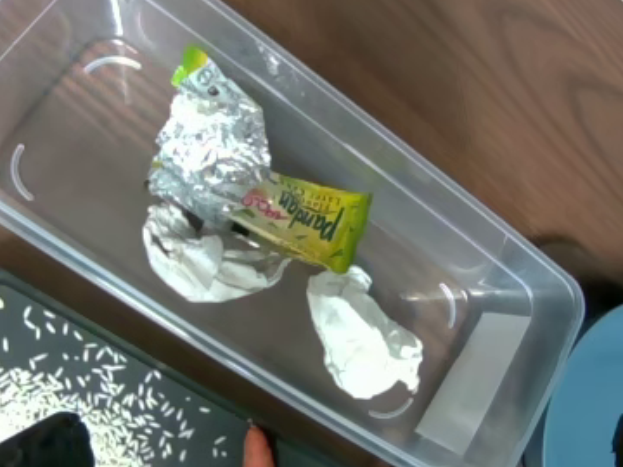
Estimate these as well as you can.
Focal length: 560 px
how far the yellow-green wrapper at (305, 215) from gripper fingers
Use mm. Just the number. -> 234
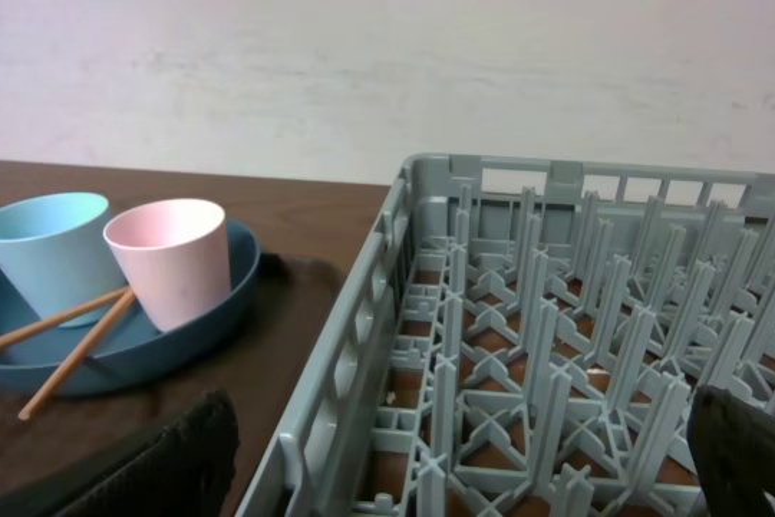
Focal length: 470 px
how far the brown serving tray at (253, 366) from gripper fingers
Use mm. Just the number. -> 275
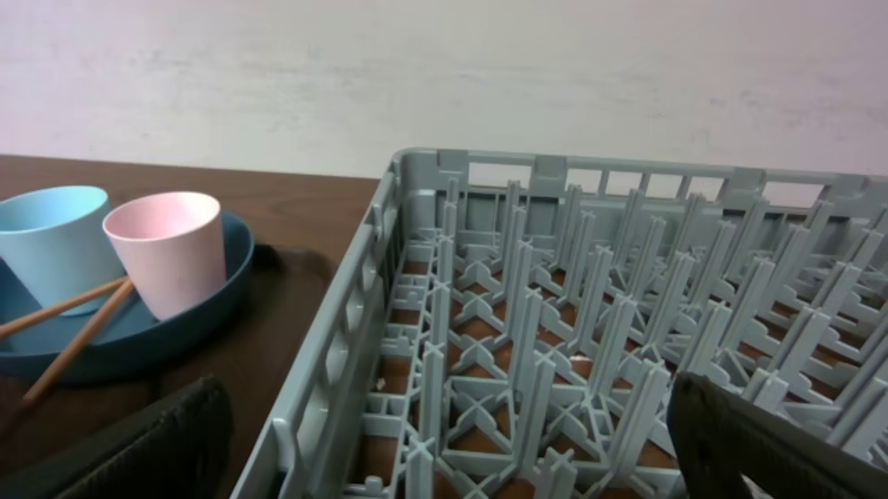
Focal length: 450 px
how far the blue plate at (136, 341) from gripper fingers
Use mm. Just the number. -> 265
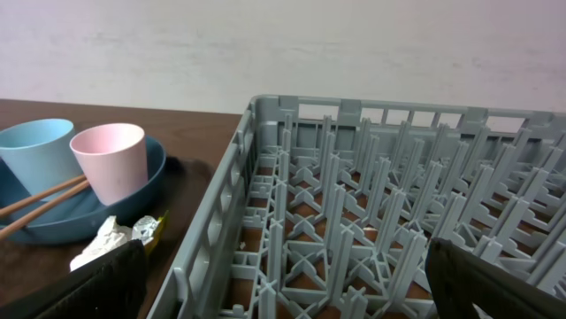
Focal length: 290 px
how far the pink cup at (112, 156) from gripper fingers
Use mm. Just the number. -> 269
